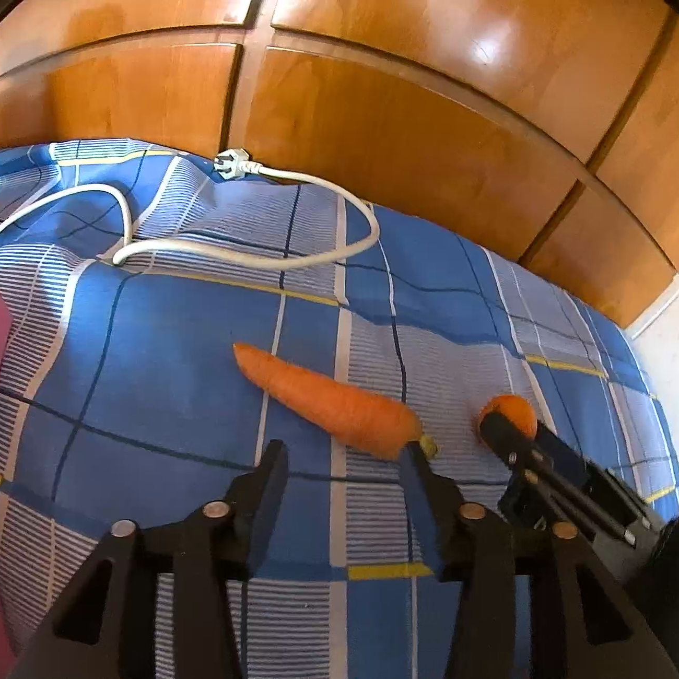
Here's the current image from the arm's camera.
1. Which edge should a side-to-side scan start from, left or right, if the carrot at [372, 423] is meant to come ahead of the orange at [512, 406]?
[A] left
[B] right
A
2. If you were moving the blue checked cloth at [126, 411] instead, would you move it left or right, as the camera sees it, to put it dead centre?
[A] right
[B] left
A
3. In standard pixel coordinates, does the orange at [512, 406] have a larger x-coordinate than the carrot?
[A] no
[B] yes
B
